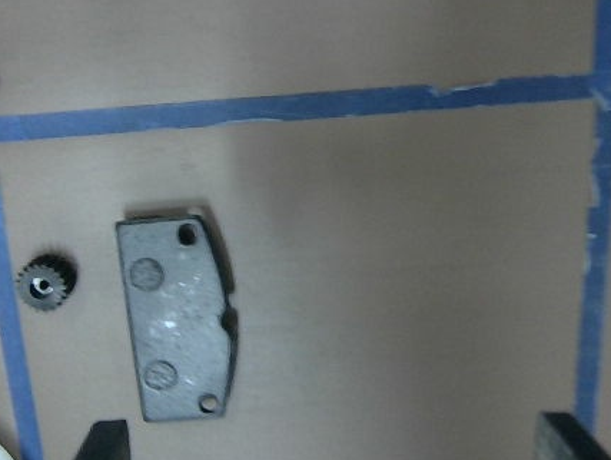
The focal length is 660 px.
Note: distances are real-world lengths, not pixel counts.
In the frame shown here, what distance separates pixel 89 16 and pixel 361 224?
0.426 feet

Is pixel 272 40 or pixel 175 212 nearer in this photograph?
pixel 272 40

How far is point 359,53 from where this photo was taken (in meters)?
0.243

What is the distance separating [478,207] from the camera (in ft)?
0.858

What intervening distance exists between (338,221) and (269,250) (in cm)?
3.0

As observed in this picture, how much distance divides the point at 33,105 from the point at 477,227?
0.586ft

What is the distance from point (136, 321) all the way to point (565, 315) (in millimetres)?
174

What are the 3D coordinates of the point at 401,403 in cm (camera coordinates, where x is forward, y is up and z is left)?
(28.9, -7.4, -4.1)

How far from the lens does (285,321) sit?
0.910 ft

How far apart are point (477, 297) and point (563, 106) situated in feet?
0.267

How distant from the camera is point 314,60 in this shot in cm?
24.4

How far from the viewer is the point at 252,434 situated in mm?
295

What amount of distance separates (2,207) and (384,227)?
0.153 m

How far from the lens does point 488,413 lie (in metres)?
0.291

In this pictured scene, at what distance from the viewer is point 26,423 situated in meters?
0.293

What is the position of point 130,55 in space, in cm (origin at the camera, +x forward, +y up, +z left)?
(24.3, 6.5, 6.5)

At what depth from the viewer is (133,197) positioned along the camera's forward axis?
0.854 feet

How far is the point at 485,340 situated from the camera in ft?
0.917

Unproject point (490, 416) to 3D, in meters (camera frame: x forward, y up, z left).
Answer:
(0.291, -0.079, -0.078)

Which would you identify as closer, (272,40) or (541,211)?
(272,40)

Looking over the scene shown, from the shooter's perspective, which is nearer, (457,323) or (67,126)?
(67,126)
